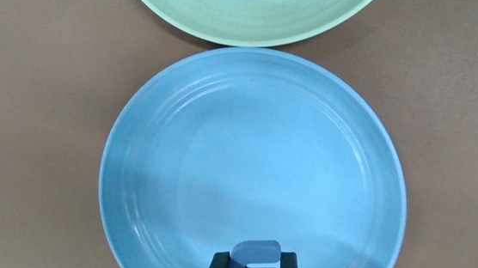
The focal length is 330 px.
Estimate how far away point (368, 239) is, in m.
0.22
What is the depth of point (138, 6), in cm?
22.9
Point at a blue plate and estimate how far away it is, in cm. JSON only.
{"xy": [245, 144], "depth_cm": 22.6}
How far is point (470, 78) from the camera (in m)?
0.21
